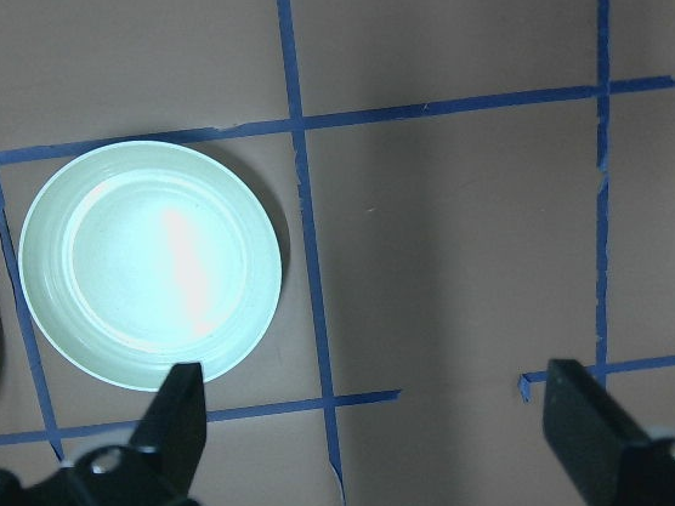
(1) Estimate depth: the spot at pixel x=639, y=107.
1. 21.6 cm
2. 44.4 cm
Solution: 2
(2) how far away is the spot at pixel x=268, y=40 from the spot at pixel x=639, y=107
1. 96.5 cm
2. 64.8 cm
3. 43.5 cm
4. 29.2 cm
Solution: 4
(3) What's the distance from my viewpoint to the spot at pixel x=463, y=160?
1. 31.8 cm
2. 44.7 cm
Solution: 2
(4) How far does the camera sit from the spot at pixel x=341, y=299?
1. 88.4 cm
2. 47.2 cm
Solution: 2
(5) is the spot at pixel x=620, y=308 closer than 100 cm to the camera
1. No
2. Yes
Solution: 2
